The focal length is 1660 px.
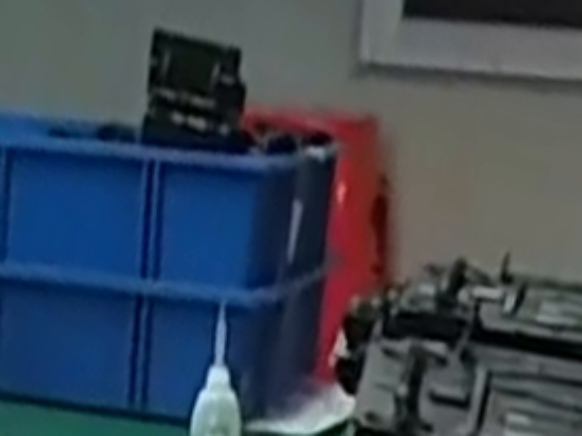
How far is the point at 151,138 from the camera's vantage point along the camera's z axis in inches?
51.01

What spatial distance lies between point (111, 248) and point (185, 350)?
10.0 centimetres

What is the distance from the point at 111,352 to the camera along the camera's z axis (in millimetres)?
1327

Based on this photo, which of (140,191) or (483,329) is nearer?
(483,329)

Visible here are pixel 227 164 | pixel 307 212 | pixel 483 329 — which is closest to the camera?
pixel 483 329

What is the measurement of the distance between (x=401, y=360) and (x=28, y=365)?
53.8cm

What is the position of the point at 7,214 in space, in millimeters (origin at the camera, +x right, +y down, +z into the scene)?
(-227, -3, 1325)

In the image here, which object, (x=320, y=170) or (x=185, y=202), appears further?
(x=320, y=170)

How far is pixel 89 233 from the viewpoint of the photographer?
1309 millimetres

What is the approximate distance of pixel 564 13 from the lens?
9.490 feet

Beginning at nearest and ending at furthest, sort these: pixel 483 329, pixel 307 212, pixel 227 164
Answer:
pixel 483 329
pixel 227 164
pixel 307 212

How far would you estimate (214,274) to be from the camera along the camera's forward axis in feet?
4.229

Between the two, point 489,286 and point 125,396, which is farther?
point 125,396

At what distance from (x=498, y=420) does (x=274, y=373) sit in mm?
562

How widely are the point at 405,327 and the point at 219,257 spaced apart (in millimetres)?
404

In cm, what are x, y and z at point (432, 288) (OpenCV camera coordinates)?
(7.9, 4.0, 93.0)

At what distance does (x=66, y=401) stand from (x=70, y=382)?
1.7cm

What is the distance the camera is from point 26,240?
1323 mm

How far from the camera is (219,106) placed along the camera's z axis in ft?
4.158

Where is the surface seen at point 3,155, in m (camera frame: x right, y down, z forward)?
(-0.231, -0.050, 1.327)

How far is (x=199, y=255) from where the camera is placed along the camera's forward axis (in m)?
1.285

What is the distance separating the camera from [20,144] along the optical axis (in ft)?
4.372

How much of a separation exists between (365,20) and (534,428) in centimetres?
208.2
